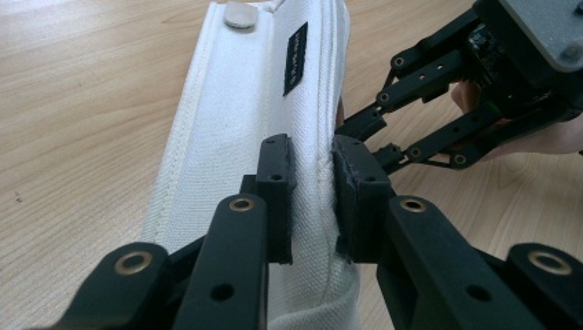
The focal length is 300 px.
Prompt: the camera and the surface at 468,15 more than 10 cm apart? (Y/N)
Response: Y

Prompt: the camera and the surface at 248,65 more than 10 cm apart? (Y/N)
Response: Y

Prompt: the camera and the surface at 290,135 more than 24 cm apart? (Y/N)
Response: N

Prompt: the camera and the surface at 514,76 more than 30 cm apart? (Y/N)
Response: N

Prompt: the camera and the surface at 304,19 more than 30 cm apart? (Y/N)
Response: N

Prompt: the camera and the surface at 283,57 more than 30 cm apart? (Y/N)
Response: N

